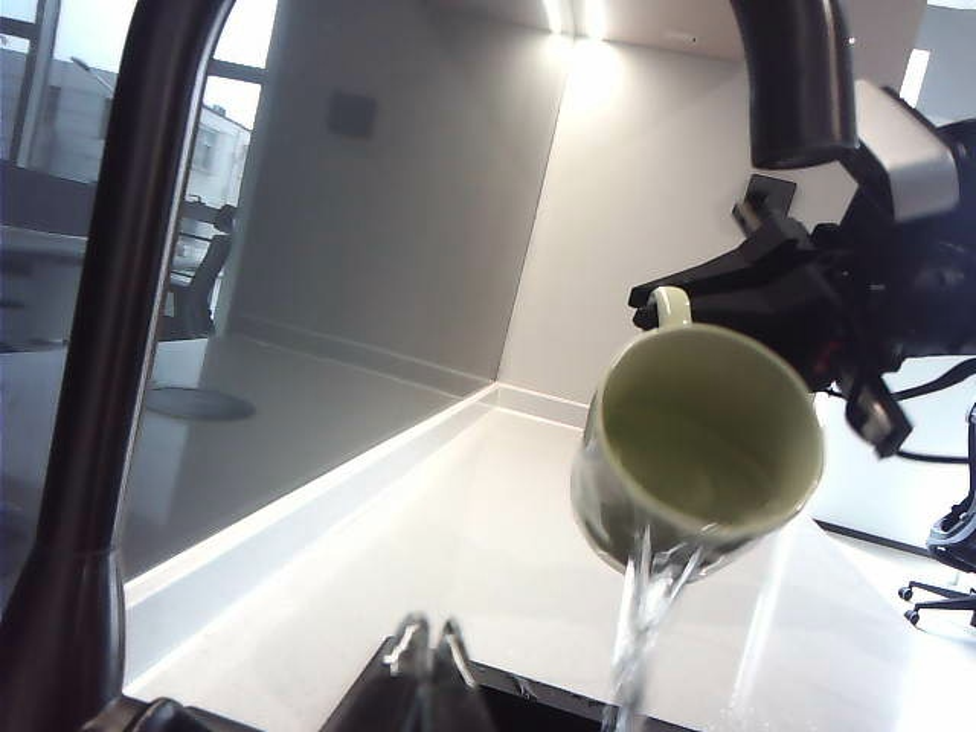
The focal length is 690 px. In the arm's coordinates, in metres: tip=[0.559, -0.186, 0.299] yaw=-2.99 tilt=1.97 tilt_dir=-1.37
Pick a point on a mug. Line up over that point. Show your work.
Mug: at (699, 453)
Spot straight below the gripper: below the picture
Offset right in the picture ≈ 0.105 m
Offset up in the picture ≈ 0.230 m
Picture right, in the arm's axes = (cos(yaw), sin(yaw)) = (cos(-2.99), sin(-2.99)) = (-0.989, -0.151)
Picture up, in the arm's axes = (-sin(yaw), cos(yaw)) = (0.151, -0.989)
Move = offset right * picture right + offset up * picture up = 0.105 * (-0.989, -0.151) + 0.230 * (0.151, -0.989) = (-0.069, -0.243) m
New position = tip + move = (0.559, -0.186) + (-0.069, -0.243) = (0.490, -0.429) m
Length of the move = sqrt((-0.069)^2 + (-0.243)^2) = 0.253 m
Lined up already (within 0.02 m)? 0.253 >= 0.02, so no
